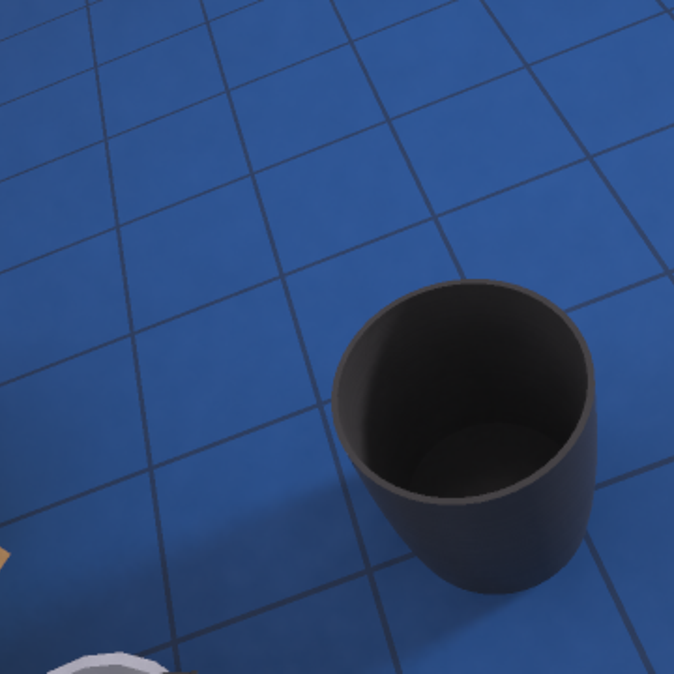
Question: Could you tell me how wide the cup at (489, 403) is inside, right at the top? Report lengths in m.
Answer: 0.055 m

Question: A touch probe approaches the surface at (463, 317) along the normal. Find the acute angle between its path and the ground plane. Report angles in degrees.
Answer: 1°

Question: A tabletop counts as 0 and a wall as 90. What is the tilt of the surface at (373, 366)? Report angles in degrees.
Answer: 89°

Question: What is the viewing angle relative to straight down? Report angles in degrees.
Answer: 39°

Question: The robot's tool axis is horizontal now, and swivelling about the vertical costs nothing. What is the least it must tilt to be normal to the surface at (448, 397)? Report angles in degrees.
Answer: 5°

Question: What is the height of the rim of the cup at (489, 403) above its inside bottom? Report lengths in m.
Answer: 0.061 m

